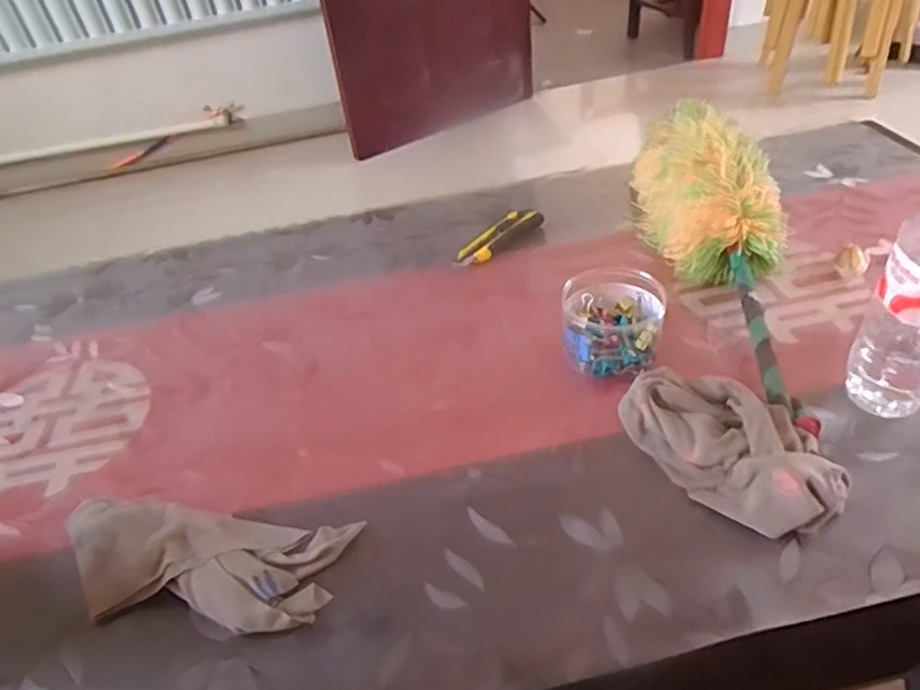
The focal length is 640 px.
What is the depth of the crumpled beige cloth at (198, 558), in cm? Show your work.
Edge pixels: (65, 524), (345, 549)
Real size ≈ 21.5 cm
Size in pixels = sqrt((345 - 65)^2 + (549 - 524)^2) = 281 px
Distance from the camera = focal length * real size / size in pixels = 640 * 21.5 / 281 = 49.0 cm
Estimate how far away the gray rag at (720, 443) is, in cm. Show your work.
Edge pixels: (627, 388), (840, 512)
Real size ≈ 20.3 cm
Size in pixels = sqrt((840 - 627)^2 + (512 - 388)^2) = 246 px
Distance from the camera = focal length * real size / size in pixels = 640 * 20.3 / 246 = 52.8 cm
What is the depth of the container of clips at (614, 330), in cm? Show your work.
Edge pixels: (611, 267), (611, 377)
Real size ≈ 11.0 cm
Size in pixels = 377 - 267 = 110 px
Distance from the camera = focal length * real size / size in pixels = 640 * 11.0 / 110 = 64.0 cm
